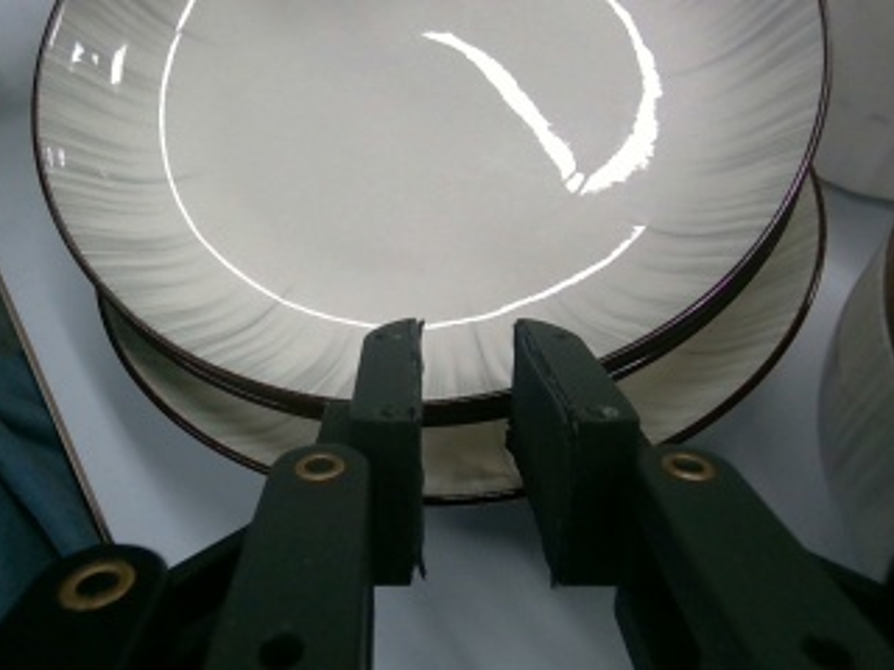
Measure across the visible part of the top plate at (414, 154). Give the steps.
Actual size ~ 16.3 cm
Opposite edges: (54, 205), (786, 205)
Size in the image = 786 - 54 = 732 px
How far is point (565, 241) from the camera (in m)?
0.156
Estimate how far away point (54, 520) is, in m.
0.163
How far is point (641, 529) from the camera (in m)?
0.069
